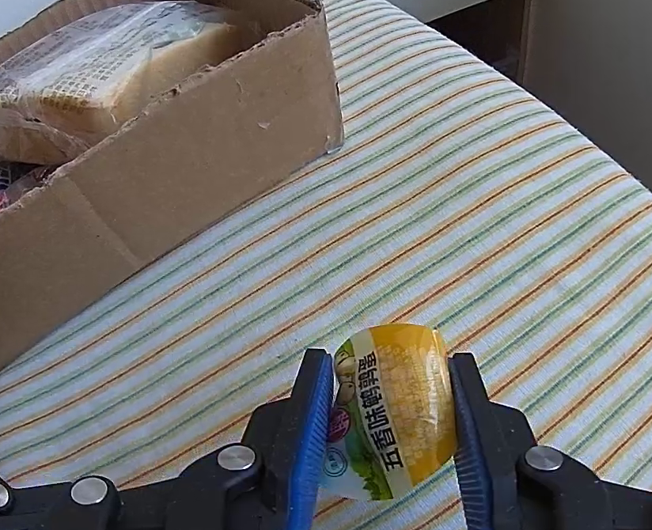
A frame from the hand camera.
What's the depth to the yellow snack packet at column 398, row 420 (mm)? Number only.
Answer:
97
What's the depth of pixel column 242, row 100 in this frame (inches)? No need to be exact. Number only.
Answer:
6
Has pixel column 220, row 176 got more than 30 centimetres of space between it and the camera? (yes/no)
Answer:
No
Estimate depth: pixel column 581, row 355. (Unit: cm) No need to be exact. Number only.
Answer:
13
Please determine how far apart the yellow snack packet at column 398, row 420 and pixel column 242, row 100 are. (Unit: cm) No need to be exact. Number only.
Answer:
11
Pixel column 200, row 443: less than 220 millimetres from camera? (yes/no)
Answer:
Yes
